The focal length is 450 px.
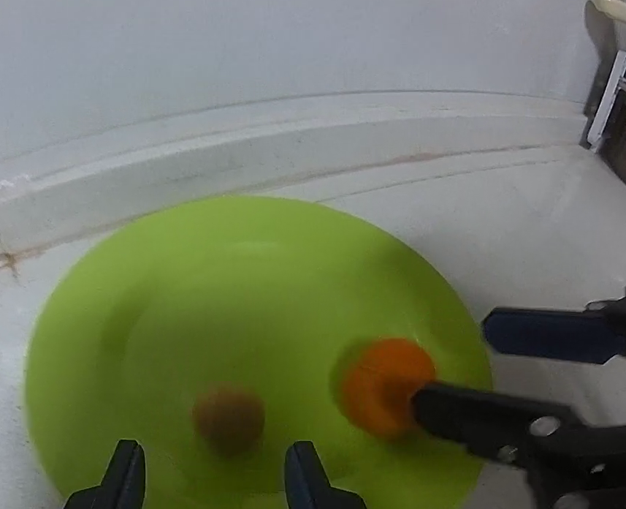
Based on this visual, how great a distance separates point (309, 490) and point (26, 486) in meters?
0.135

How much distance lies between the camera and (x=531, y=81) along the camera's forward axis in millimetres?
451

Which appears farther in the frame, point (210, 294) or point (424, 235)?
point (424, 235)

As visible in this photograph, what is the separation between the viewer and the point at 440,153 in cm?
41.3

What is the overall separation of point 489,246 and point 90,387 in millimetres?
280

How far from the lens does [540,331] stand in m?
0.148

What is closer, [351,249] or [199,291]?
[199,291]

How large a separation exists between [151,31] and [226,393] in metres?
0.201

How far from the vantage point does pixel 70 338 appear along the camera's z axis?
0.593 ft

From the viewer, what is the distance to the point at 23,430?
0.159 metres

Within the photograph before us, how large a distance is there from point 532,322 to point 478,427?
0.180 ft

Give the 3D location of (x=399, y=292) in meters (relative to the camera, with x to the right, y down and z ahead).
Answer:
(0.047, 0.019, 0.242)

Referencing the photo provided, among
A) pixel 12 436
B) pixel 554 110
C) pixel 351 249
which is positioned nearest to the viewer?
pixel 12 436

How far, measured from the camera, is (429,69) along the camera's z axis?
36.1 centimetres

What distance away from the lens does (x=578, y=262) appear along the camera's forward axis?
0.335 metres

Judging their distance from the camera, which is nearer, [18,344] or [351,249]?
[18,344]

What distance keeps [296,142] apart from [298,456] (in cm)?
25.1

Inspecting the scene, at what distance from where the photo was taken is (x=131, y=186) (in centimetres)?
26.4

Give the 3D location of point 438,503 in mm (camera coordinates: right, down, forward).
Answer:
(54, 93, 153)

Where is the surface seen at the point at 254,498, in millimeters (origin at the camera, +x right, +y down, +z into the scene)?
(-20, 93, 153)

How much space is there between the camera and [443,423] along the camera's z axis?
0.126 metres

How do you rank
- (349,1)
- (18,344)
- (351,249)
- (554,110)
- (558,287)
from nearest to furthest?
(18,344) < (351,249) < (349,1) < (558,287) < (554,110)
